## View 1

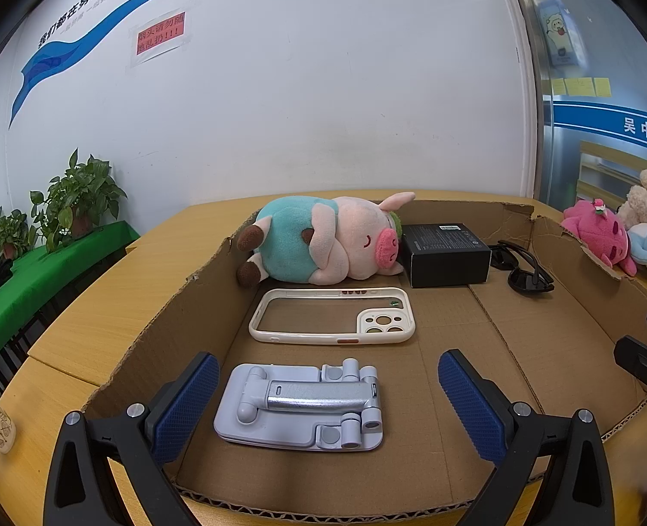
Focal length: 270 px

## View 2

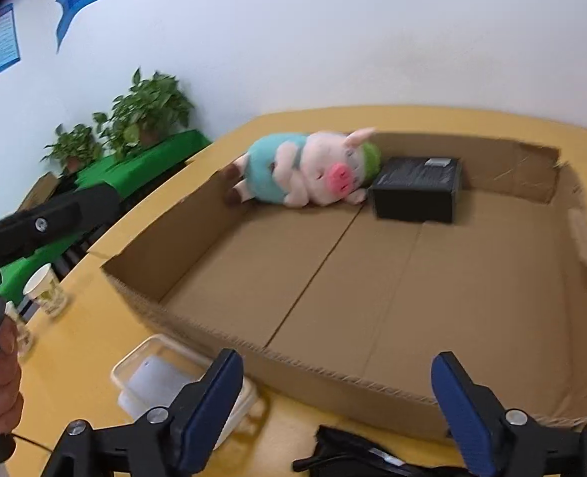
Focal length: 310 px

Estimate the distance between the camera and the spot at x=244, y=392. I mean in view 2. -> 20.7 centimetres
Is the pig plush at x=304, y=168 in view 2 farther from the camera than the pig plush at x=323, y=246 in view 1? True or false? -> true
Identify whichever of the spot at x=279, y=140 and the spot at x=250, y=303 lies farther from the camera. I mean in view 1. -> the spot at x=279, y=140
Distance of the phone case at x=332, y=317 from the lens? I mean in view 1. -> 25.3 centimetres
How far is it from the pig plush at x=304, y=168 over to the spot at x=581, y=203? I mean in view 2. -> 32.3 centimetres
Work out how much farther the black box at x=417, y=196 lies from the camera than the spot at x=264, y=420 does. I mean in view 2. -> 11.7 centimetres
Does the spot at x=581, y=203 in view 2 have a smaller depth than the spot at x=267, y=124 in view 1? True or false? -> true
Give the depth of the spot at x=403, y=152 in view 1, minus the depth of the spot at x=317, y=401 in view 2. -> 62.6 centimetres
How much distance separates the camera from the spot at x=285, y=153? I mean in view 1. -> 82.3 centimetres
